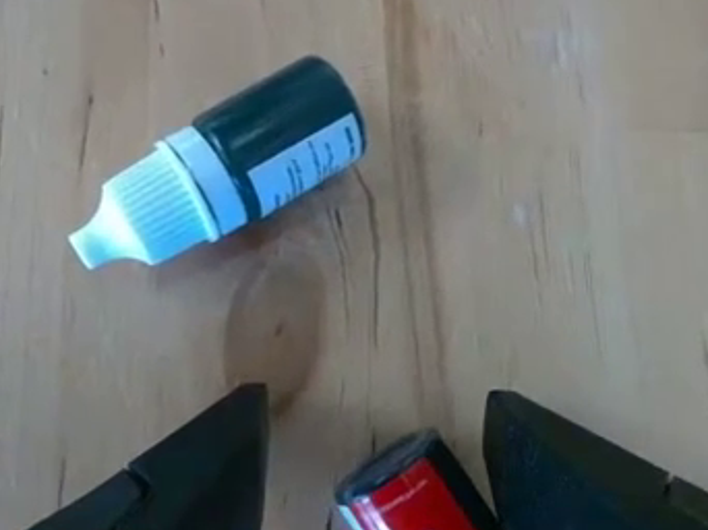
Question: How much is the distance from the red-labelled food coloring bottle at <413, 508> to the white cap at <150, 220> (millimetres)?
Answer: Just about 57 mm.

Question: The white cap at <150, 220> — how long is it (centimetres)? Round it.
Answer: Looks like 2 cm.

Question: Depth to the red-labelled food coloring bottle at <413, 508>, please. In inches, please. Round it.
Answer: 4 in or so.

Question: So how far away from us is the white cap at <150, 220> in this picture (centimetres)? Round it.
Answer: Depth: 10 cm.

